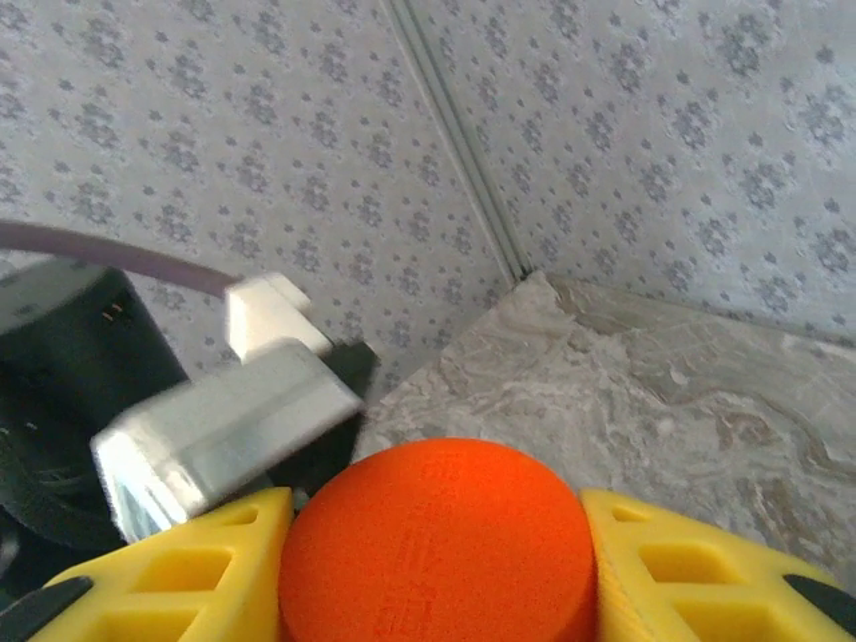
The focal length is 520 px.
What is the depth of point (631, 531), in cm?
7.5
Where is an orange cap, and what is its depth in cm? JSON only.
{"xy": [444, 541], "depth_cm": 7.8}
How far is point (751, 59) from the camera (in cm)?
42.9
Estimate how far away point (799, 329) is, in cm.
55.7
